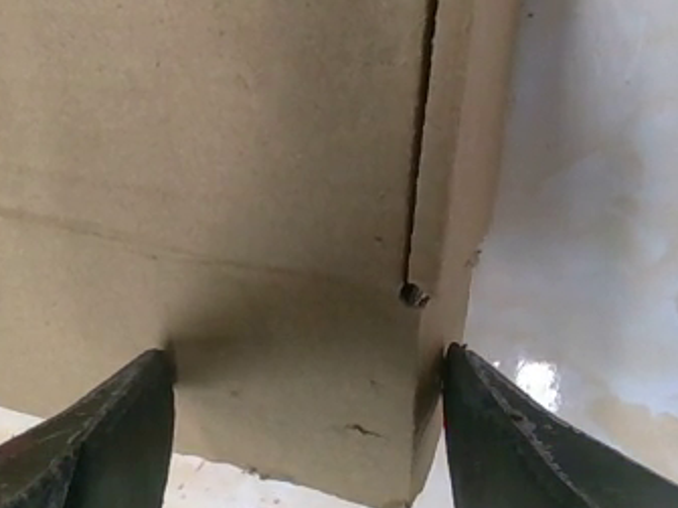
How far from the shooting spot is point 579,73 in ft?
0.502

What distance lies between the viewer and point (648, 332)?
0.161 meters

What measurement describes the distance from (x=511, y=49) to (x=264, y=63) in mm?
55

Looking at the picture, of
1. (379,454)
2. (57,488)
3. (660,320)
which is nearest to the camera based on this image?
(57,488)

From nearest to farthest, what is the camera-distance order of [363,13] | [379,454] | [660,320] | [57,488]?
1. [57,488]
2. [363,13]
3. [379,454]
4. [660,320]

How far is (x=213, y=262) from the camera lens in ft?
0.444

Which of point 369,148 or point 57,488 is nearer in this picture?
point 57,488

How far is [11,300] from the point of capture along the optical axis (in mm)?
156

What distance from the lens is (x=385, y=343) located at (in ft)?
0.425

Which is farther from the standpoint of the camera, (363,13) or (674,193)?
(674,193)

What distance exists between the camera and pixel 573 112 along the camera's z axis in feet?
0.510

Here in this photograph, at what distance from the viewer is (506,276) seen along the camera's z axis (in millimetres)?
169

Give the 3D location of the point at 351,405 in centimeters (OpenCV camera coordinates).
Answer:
(0.2, 2.6, 13.7)

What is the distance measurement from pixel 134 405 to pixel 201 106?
0.157 ft

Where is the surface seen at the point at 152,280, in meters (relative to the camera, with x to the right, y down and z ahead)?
(-0.033, 0.005, 0.141)

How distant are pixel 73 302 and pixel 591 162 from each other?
104 millimetres

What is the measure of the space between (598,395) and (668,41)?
0.073 metres

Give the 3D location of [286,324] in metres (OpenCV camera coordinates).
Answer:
(-0.009, 0.012, 0.135)

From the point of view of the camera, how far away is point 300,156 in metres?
0.123

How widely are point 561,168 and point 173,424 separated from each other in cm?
9.0

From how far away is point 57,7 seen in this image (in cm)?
13.0

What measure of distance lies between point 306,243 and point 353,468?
43 millimetres

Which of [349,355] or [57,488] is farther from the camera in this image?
[349,355]
